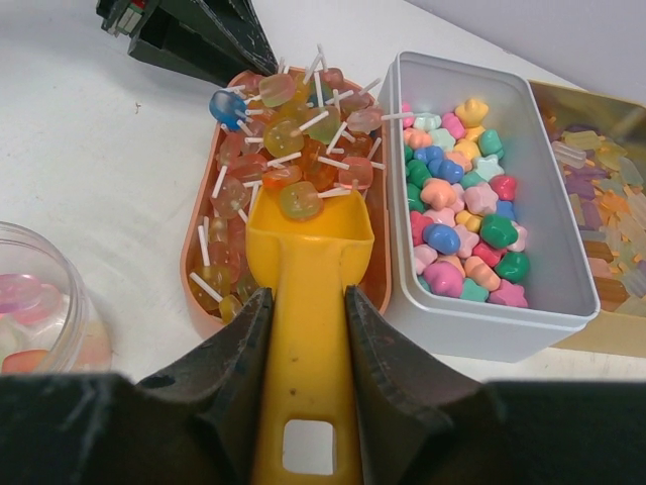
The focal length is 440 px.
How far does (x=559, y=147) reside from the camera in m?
0.330

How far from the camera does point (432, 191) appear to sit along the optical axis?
280mm

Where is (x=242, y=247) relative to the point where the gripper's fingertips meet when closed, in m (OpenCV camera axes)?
(-0.038, -0.017, 0.080)

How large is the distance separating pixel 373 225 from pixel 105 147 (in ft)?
0.591

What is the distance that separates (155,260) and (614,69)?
0.438 m

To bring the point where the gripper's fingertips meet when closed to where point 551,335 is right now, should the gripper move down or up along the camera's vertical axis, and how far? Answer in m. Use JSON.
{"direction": "down", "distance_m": 0.028}

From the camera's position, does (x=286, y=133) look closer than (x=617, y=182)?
Yes

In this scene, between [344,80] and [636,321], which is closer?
[636,321]

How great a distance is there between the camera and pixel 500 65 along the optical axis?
42.3cm

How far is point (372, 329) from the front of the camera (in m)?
0.104

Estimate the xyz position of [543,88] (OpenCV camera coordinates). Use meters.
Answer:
(0.167, -0.117, 0.333)

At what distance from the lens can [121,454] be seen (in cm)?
4.0

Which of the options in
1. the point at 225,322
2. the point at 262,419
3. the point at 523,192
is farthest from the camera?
the point at 523,192

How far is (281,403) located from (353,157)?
18.3cm

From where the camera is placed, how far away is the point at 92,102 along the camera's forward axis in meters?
0.297

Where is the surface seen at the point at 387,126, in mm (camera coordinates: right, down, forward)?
(39, -71, 271)

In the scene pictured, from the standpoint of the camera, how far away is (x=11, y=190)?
0.249 m

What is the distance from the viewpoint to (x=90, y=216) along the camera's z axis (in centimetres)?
25.0

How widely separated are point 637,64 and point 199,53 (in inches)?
15.22

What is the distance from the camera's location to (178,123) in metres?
0.301

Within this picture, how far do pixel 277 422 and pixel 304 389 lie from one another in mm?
10

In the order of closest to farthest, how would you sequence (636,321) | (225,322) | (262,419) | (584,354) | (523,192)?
1. (262,419)
2. (225,322)
3. (636,321)
4. (584,354)
5. (523,192)

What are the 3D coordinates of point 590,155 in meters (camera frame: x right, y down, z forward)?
(0.207, -0.067, 0.339)

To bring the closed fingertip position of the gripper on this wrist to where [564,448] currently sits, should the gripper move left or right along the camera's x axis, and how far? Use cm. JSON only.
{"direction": "right", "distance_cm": 2.2}

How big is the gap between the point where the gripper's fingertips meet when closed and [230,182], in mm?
112

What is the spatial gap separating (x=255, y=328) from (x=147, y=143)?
224mm
